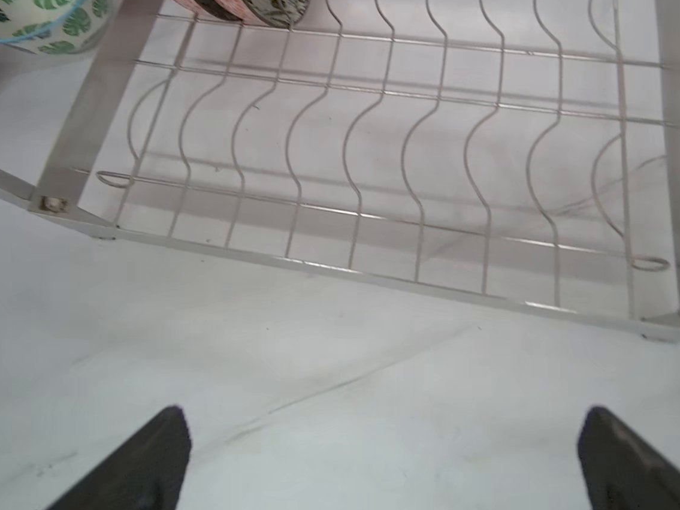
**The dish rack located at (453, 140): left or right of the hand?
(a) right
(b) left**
a

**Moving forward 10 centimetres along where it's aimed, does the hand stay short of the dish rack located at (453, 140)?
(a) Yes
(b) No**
a

